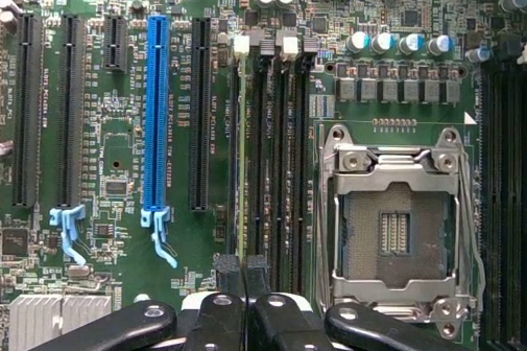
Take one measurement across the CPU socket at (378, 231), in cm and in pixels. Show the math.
Actual size ≈ 7.7 cm
Opposite edges: (316, 231), (473, 231)
Size in the image = 473 - 316 = 157 px
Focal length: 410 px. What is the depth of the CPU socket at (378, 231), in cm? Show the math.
Distance = focal length * actual size / size in the image = 410 * 7.7 / 157 = 20.1 cm
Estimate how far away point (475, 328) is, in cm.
19.9
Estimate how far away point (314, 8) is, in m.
0.202
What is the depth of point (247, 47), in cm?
18.2
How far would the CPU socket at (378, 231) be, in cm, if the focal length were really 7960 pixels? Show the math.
Distance = focal length * actual size / size in the image = 7960 * 7.7 / 157 = 390.4 cm
